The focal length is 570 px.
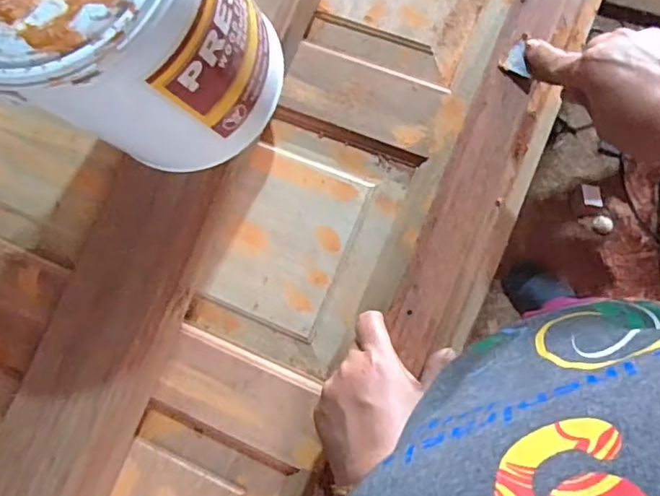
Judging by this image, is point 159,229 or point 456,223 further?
point 159,229

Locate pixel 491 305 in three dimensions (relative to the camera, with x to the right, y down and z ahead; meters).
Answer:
(0.345, 0.120, 1.193)

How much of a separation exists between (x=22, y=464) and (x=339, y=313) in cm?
29.4

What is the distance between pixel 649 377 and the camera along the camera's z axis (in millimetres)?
220

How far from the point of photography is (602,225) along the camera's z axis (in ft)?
3.87

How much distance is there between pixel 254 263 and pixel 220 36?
226 millimetres

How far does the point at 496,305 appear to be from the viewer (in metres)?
1.20

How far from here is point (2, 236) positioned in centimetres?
62.8

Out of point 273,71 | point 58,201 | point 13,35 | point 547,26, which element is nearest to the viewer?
point 13,35

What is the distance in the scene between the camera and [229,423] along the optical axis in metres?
0.55

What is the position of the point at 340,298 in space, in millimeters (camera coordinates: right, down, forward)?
(12, 46, 540)

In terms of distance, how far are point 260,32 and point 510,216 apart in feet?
0.88

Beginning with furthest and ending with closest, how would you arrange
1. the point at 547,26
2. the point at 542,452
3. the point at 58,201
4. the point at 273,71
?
the point at 58,201, the point at 273,71, the point at 547,26, the point at 542,452

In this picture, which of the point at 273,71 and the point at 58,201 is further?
the point at 58,201

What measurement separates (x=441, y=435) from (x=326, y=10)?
1.518 ft

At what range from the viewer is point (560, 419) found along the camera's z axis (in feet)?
0.74

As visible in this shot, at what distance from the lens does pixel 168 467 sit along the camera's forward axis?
54.8cm

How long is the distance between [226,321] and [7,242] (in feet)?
0.82

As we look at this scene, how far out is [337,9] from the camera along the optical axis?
22.74 inches

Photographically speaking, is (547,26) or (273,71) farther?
(273,71)

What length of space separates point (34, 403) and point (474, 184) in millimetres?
416

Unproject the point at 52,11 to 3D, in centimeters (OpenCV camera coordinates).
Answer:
(-15.5, -13.4, 33.3)

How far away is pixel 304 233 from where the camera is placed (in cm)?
55.5
